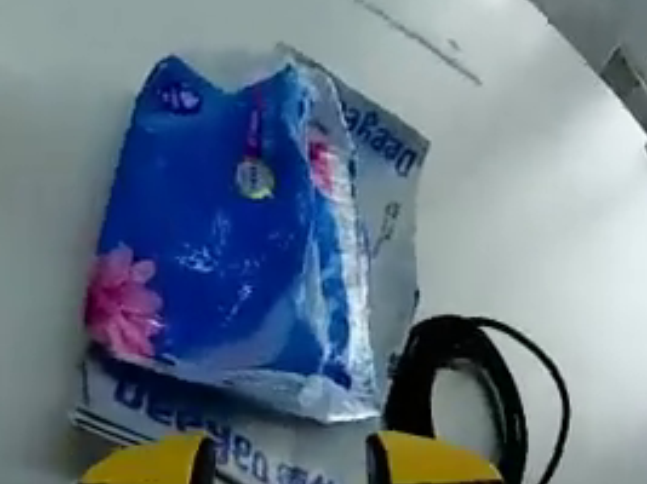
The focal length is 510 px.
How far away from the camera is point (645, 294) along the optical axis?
21.97 inches

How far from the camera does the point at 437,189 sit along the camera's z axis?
322 millimetres

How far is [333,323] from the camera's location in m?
0.189

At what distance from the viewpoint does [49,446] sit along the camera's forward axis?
125 mm

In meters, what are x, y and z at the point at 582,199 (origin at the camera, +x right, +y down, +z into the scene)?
(0.297, -0.045, 0.530)

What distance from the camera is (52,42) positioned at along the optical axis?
0.185m

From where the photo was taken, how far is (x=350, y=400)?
0.167 m

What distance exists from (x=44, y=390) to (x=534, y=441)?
261 mm

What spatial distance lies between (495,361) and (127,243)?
0.654 ft

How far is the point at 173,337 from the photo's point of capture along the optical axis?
5.53 inches

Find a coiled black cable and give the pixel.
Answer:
(490, 393)

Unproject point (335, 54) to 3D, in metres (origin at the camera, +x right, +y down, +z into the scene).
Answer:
(0.009, -0.124, 0.322)

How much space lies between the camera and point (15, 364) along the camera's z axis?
5.06 inches

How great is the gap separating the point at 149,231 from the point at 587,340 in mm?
362

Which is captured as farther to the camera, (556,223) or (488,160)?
(556,223)

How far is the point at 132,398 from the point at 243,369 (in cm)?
3.2

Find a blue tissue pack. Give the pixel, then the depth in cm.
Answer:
(245, 240), 17.3 cm

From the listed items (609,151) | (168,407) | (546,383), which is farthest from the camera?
(609,151)

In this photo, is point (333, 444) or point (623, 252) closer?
point (333, 444)
